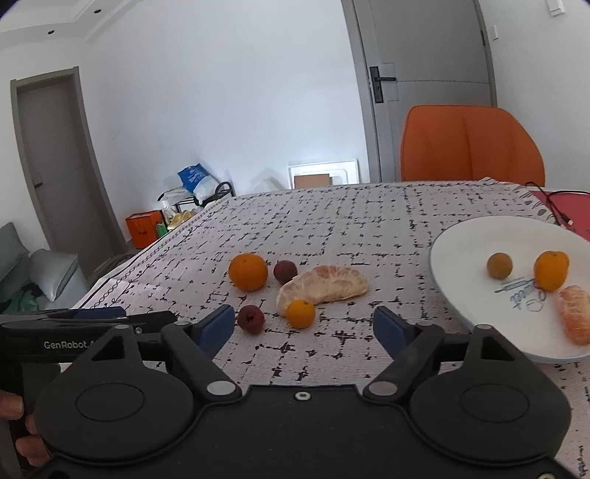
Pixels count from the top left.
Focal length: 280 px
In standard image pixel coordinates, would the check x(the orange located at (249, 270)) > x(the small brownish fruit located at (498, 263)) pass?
No
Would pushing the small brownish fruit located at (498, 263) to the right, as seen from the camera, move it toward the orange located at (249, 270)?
No
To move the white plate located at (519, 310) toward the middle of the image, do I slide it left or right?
Left
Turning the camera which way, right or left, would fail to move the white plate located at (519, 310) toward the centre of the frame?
Left
